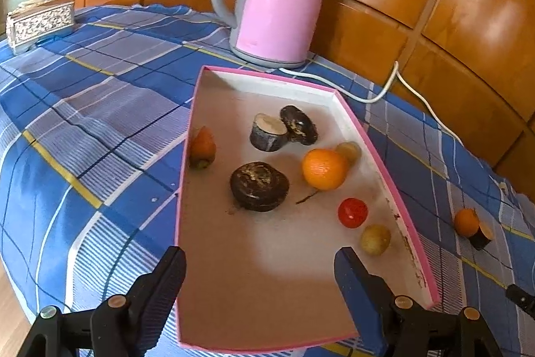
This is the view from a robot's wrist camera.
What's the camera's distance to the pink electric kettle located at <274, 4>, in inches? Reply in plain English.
The pink electric kettle located at <274, 4> sits 12.7 inches from the camera.
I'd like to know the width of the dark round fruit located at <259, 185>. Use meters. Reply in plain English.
A grasp on the dark round fruit located at <259, 185> requires a jaw opening of about 0.044 meters.
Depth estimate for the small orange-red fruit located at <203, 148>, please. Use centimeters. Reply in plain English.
The z-distance from the camera to the small orange-red fruit located at <203, 148> is 20.5 centimeters.
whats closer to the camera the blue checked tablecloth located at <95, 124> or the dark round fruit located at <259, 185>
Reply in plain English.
From the camera's viewpoint, the closer of the blue checked tablecloth located at <95, 124> and the dark round fruit located at <259, 185> is the dark round fruit.
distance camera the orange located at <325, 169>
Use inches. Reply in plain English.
The orange located at <325, 169> has a depth from the camera of 8.2 inches.
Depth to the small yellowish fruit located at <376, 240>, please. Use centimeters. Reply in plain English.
The distance between the lens and the small yellowish fruit located at <376, 240> is 18.0 centimeters.
